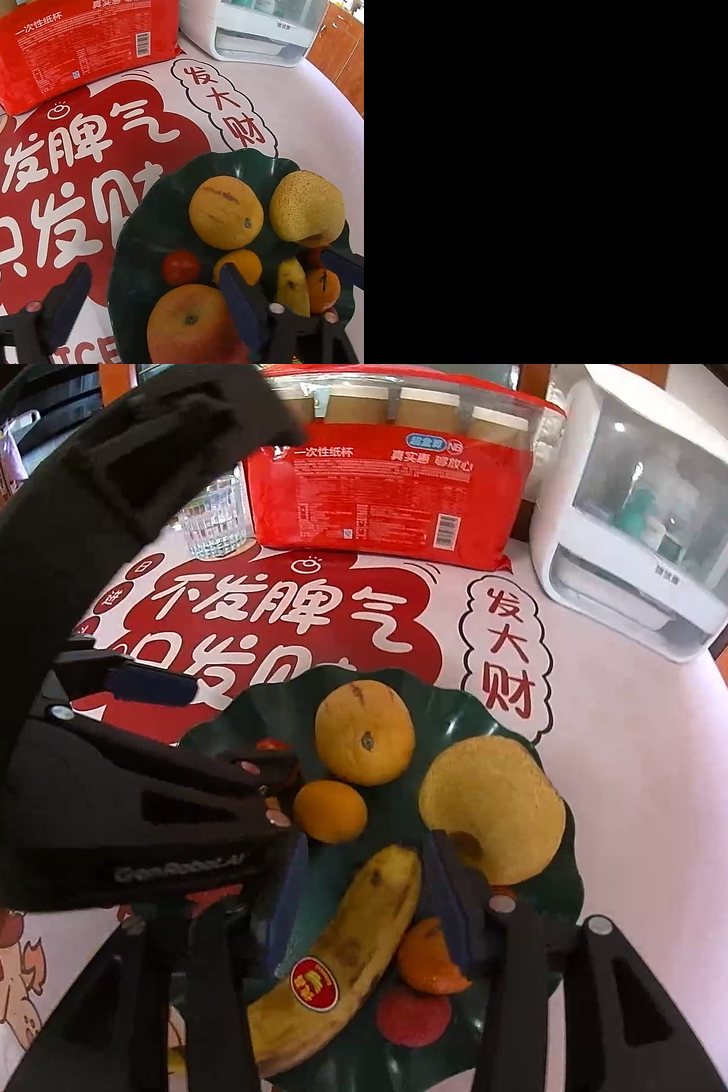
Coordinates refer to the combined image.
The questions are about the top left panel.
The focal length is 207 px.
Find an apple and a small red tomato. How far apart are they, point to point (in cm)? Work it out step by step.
Apple: pixel (195, 334), depth ≈ 9.2 cm
Small red tomato: pixel (181, 267), depth ≈ 13.8 cm
Difference in the image plane ≈ 2.5 cm
Depth difference = 13.8 - 9.2 = 4.6 cm
Straight-line distance = sqrt(difference in the image plane^2 + depth difference^2) = sqrt(2.5^2 + 4.6^2) = 5.2 cm
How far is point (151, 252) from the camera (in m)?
0.15
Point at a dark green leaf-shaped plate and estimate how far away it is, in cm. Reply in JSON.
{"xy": [154, 220], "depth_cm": 15.4}
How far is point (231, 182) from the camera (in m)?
0.13
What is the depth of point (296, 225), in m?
0.12
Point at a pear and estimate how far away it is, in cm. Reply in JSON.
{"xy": [307, 208], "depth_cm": 11.4}
